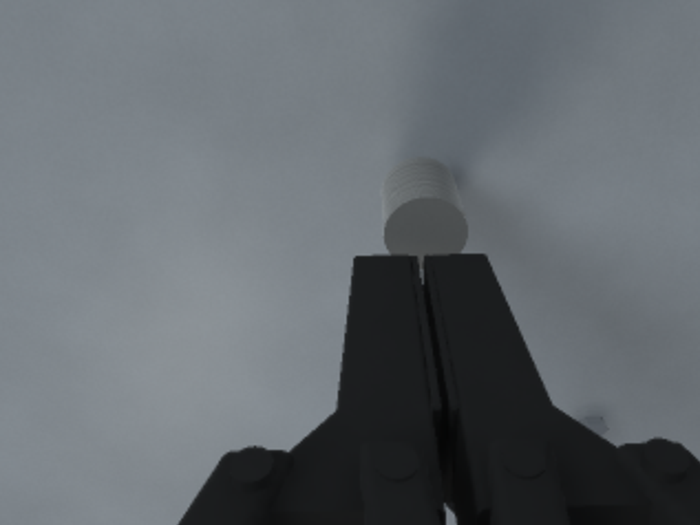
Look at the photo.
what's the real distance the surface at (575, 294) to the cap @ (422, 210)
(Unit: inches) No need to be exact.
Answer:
about 2 in
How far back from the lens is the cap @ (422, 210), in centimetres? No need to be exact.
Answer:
about 12 cm
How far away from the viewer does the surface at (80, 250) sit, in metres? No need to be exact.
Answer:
about 0.14 m
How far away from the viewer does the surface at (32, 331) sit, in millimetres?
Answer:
about 158 mm
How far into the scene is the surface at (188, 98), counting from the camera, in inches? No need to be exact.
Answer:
about 5 in
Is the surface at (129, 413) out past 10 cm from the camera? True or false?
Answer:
true
